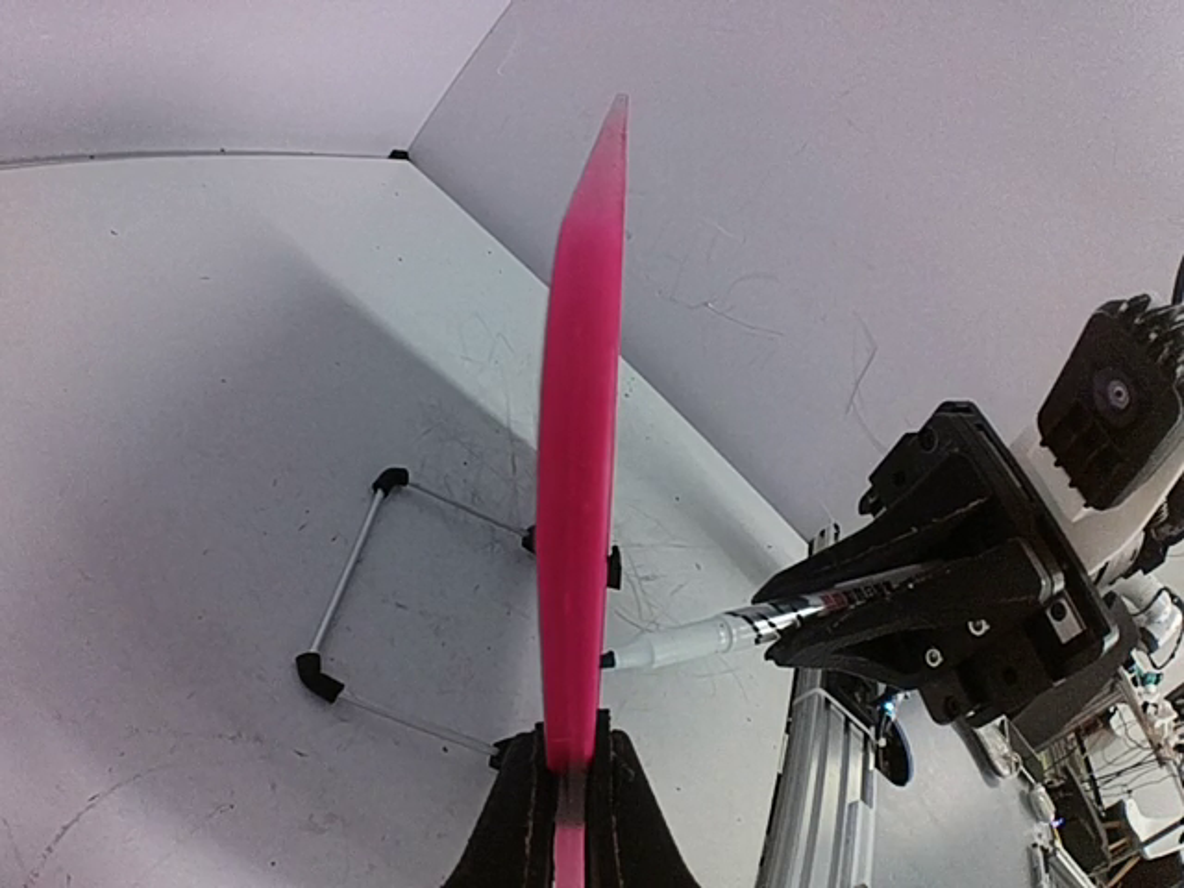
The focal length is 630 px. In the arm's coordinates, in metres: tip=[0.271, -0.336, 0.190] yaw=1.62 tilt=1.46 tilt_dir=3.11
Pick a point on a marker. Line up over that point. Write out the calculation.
Marker: at (746, 628)
Where the gripper would land: below the image
Offset right in the image ≈ 0.047 m
Offset up in the image ≈ 0.045 m
Image right, in the arm's axes = (cos(yaw), sin(yaw)) = (cos(1.62), sin(1.62)) = (-0.049, 0.999)
Image up, in the arm's axes = (-sin(yaw), cos(yaw)) = (-0.999, -0.049)
Move = offset right × image right + offset up × image up = 0.047 × (-0.049, 0.999) + 0.045 × (-0.999, -0.049) = (-0.047, 0.045) m
Goal = tip + move = (0.271, -0.336) + (-0.047, 0.045) = (0.224, -0.291) m
Distance to move = √((-0.047)² + 0.045²) = 0.065 m
Lined up before moving (within 0.02 m)? 0.065 ≥ 0.02, so no
